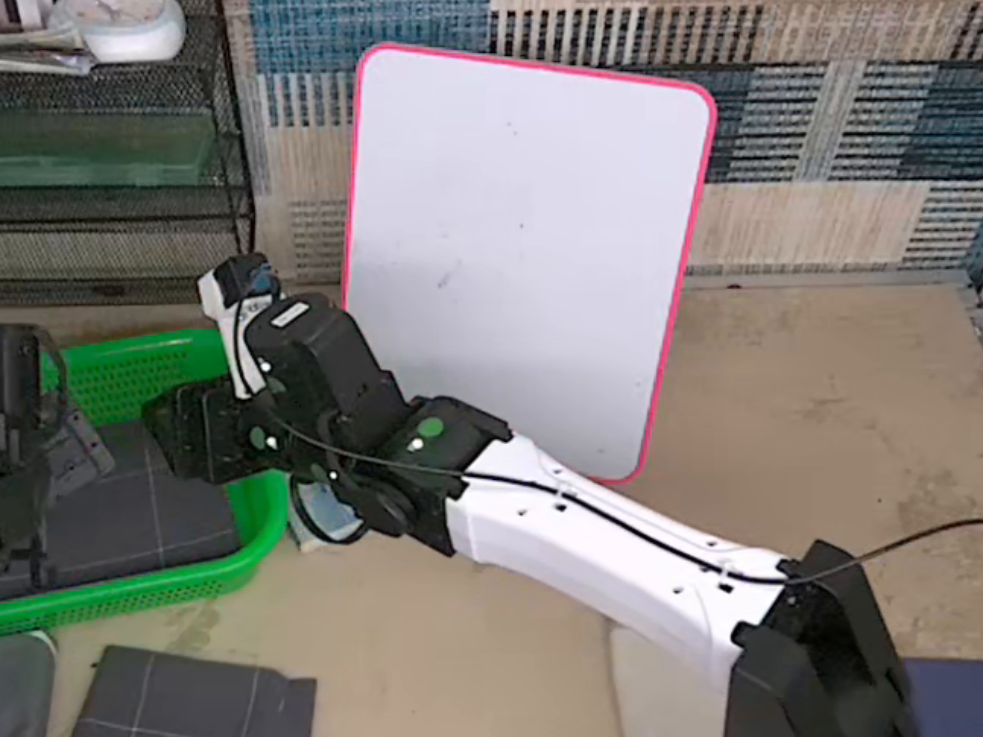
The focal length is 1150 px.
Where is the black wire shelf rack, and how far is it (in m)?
(120, 180), 0.953 m
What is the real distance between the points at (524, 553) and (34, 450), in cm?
33.0
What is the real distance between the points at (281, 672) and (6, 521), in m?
0.41
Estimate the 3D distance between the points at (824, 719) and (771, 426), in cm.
61.1
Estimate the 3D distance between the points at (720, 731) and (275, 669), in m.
0.47
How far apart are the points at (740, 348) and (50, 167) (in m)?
0.69
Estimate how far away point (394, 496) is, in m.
0.65
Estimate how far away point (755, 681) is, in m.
0.52
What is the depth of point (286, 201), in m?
1.18
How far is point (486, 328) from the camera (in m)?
1.03
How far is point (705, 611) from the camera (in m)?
0.56
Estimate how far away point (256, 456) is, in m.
0.76
